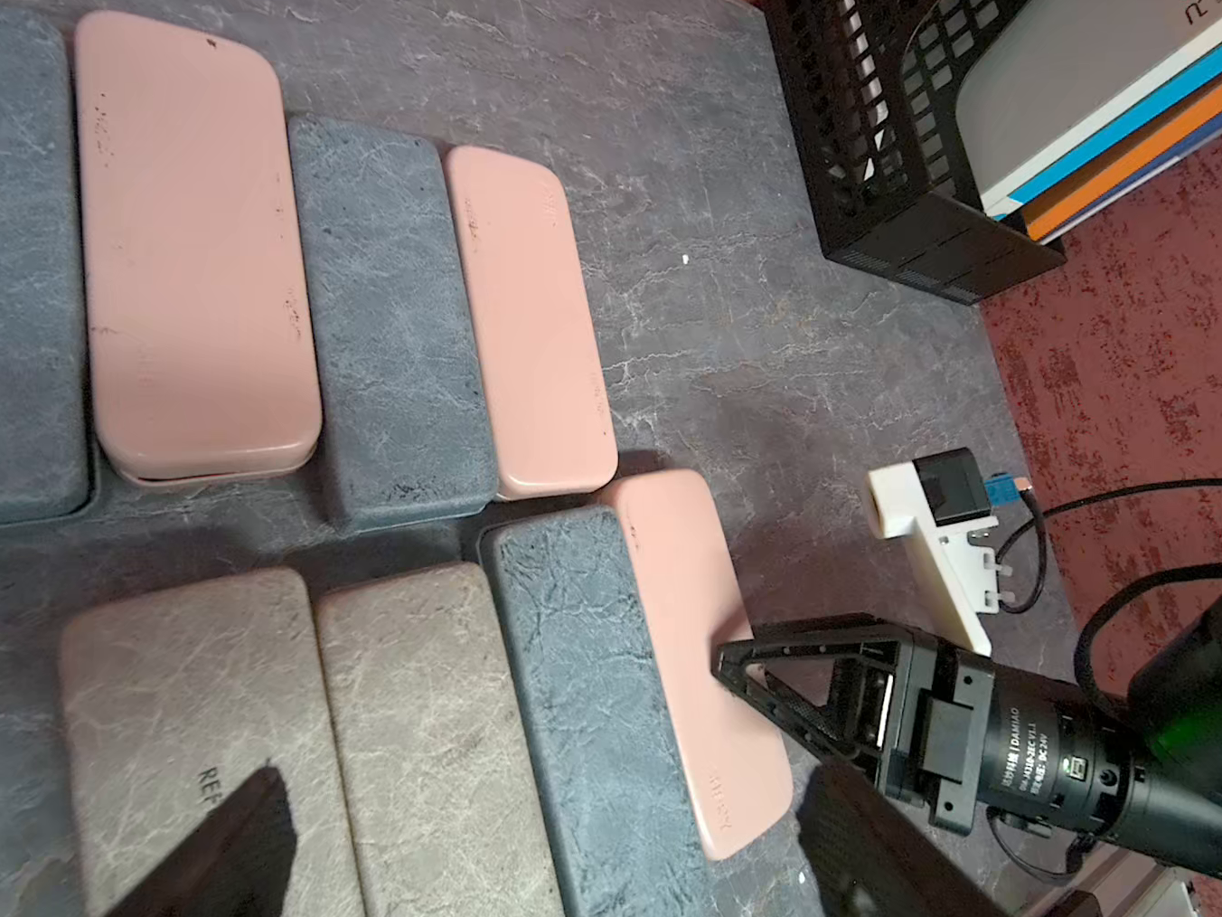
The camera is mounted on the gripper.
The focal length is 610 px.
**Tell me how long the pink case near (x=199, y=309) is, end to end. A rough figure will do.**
Approx. 7 inches

